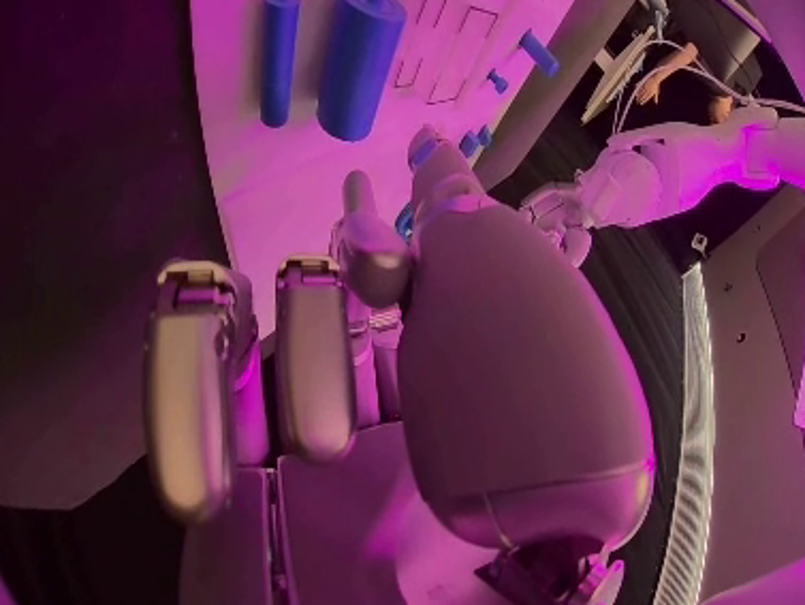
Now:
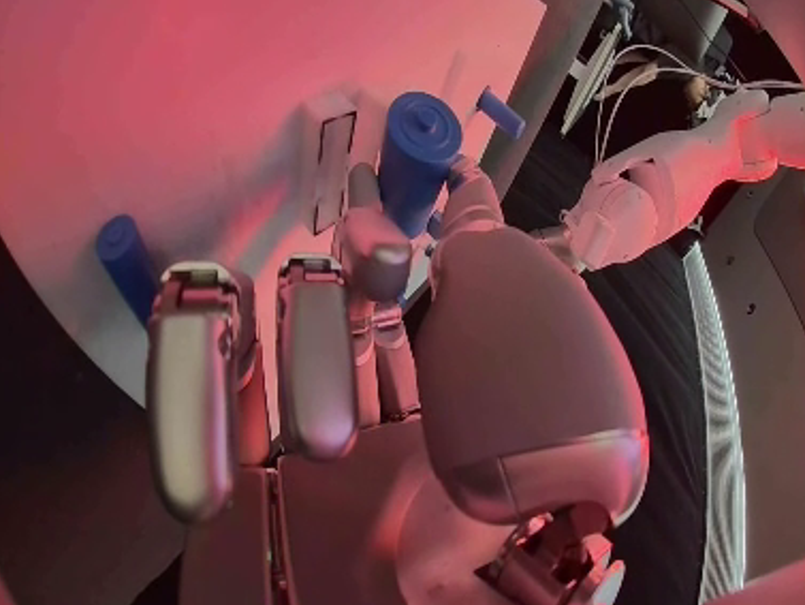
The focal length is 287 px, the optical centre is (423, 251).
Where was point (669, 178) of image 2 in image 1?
[676, 159]
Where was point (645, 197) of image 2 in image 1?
[652, 169]
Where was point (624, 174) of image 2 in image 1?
[636, 147]
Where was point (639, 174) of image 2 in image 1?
[649, 150]
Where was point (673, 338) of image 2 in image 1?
[663, 346]
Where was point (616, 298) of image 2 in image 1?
[613, 292]
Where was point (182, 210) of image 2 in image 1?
[316, 14]
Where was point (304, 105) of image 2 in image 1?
out of view
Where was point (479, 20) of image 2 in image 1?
out of view
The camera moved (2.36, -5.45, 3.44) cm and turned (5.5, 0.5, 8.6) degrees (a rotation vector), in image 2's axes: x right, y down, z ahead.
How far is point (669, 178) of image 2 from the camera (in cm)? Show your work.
Match in image 1: (676, 159)
Lens distortion: too large to triangulate
Depth by eye ≈ 28.1 cm
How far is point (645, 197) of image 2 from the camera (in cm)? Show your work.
Match in image 1: (652, 169)
Lens distortion: too large to triangulate
Depth by eye ≈ 29.1 cm
